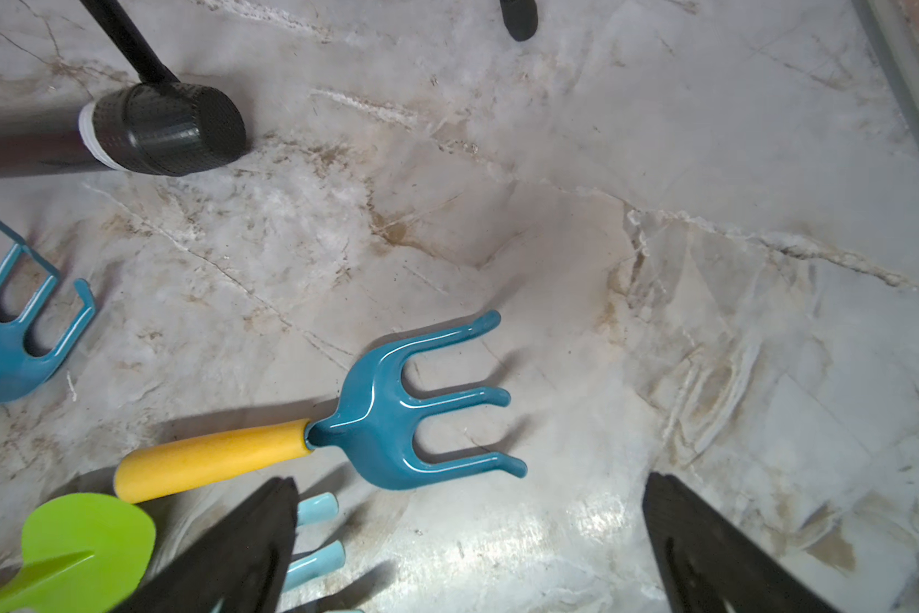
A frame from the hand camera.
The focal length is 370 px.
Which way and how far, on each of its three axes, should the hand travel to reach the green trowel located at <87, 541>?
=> Left by 22.3 cm, then down by 13.1 cm, then forward by 6.4 cm
